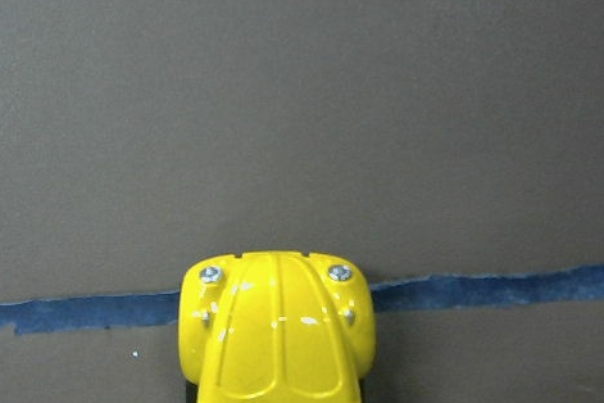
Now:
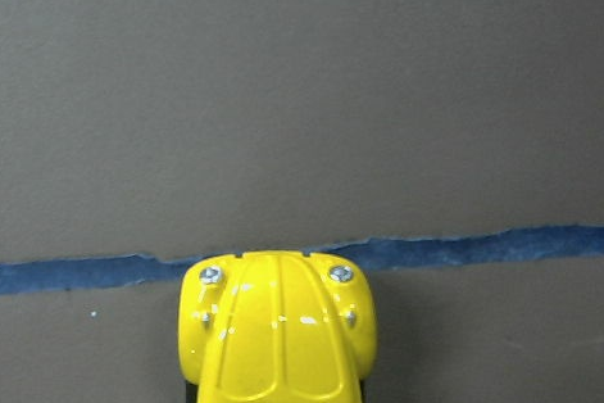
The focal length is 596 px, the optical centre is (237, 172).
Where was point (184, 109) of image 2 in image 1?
[229, 136]
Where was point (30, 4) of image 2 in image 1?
[65, 24]
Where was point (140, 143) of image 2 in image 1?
[183, 171]
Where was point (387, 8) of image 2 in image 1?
[443, 31]
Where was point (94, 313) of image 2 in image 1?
[135, 353]
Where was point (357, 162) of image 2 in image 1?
[412, 192]
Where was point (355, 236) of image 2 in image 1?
[411, 270]
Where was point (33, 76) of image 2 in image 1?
[70, 100]
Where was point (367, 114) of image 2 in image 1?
[422, 142]
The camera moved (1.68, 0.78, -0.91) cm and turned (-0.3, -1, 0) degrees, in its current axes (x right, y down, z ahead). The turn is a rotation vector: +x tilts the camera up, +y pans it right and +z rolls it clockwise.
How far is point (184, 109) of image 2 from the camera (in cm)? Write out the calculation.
Same point in image 1: (229, 136)
Lens distortion: small
Without the rotation = (229, 136) rotated by (0.3, 1, 0) degrees = (239, 133)
Shift in x = 239 - 184 = 55 px
Pixels from centre = 239 - 237 = 2 px
Depth = (focal length * move right - pixels from centre * move ahead) / shift = (596 * 1.68 - 2 * (-0.91)) / 55 = (1001.28 - (-1.82)) / 55 = 1003.1 / 55 = 18.2 cm
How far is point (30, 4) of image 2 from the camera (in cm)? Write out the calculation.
Same point in image 1: (65, 24)
Lens distortion: small
Without the rotation = (65, 24) rotated by (0.3, 1, 0) degrees = (76, 21)
Shift in x = 76 - 30 = 46 px
Pixels from centre = 76 - 237 = -161 px
Depth = (focal length * move right - pixels from centre * move ahead) / shift = (596 * 1.68 - (-161) * (-0.91)) / 46 = (1001.28 - 146.51) / 46 = 854.77 / 46 = 18.6 cm
